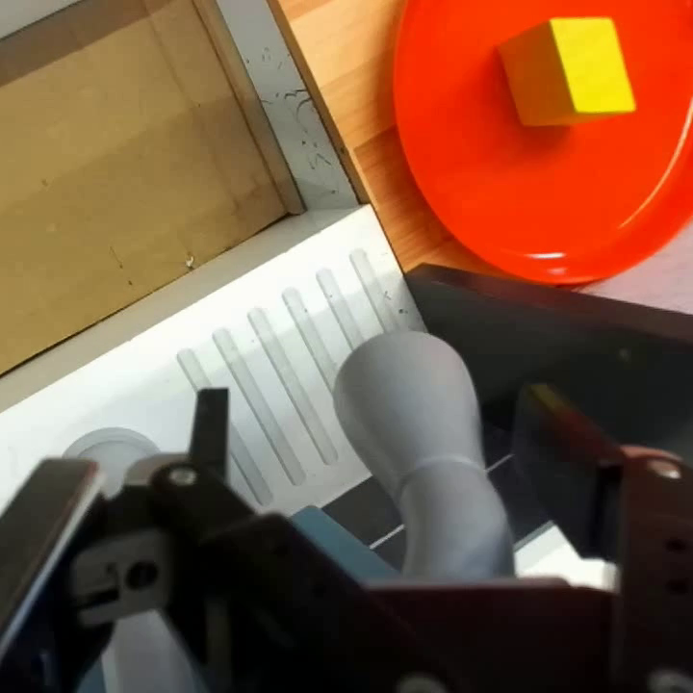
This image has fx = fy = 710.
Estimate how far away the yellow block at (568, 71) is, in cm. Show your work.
Real span ≈ 4.7 cm
Edges: (509, 87), (622, 57)
Apparent span = √((622 - 509)² + (87 - 57)²) = 117 px
Depth = focal length × real span / apparent span = 710 × 4.7 / 117 = 28.5 cm
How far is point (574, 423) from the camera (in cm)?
14.1
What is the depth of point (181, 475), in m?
0.12
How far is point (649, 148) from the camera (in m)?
0.34
